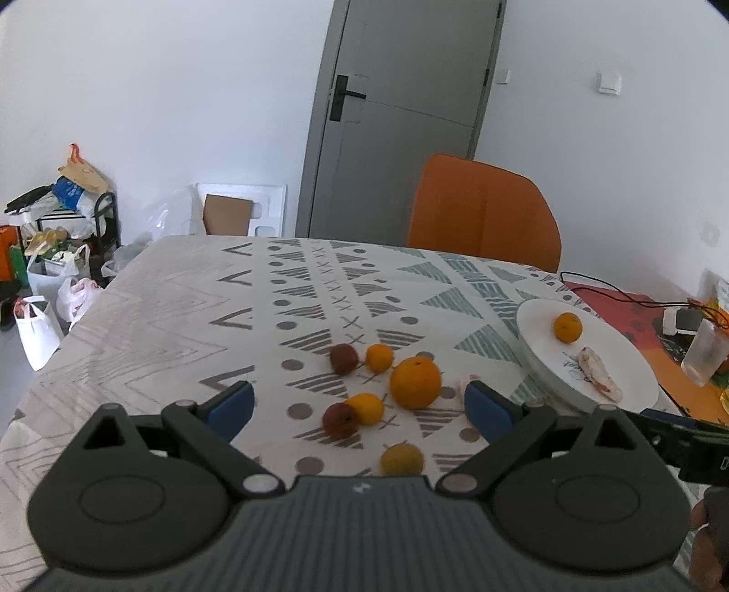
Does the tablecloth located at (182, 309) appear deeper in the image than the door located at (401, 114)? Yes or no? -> no
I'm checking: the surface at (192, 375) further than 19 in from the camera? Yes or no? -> no
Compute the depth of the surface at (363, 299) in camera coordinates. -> about 0.374 m
